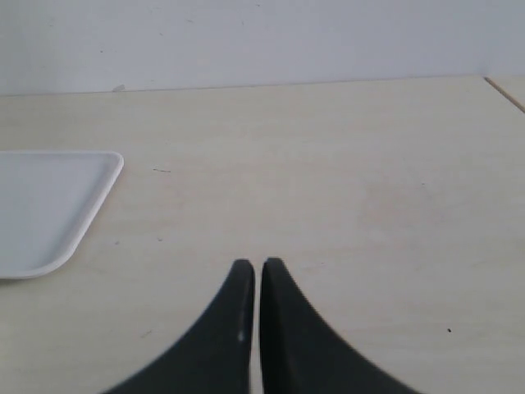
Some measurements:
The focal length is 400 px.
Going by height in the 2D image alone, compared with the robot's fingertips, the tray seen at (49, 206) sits higher.
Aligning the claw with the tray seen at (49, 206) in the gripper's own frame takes 21.9 centimeters left and 10.3 centimeters down.
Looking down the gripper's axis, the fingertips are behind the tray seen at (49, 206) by 29.3 centimeters.
